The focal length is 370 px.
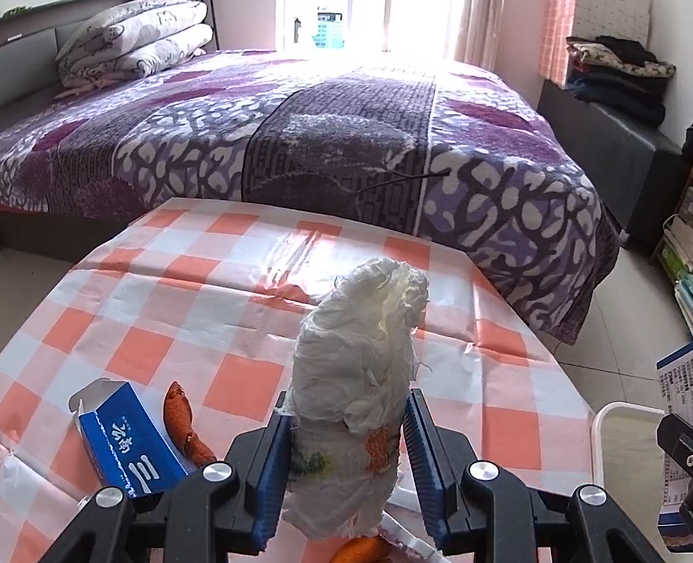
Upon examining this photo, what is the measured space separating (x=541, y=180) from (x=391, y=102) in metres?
0.327

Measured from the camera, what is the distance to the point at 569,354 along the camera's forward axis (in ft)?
2.149

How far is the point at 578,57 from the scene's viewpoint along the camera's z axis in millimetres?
1191

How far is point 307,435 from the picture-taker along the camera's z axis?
3.83 inches

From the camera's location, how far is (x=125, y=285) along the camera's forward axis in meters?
0.361

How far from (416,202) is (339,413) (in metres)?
0.422

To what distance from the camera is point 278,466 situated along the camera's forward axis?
0.084 metres

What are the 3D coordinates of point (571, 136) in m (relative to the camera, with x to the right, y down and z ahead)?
(1.078, -0.727, 1.454)

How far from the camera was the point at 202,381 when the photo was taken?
0.939ft

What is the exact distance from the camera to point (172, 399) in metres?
0.252

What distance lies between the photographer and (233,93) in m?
0.712

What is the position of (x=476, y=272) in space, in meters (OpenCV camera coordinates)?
(0.159, -0.013, 0.434)

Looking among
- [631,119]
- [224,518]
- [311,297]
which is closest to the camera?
[224,518]

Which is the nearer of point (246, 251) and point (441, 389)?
point (441, 389)

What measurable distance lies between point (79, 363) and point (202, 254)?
18.6 cm

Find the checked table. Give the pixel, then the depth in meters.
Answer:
(251,329), 0.327 meters

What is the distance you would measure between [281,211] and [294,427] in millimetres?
422

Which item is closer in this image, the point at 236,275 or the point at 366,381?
the point at 366,381
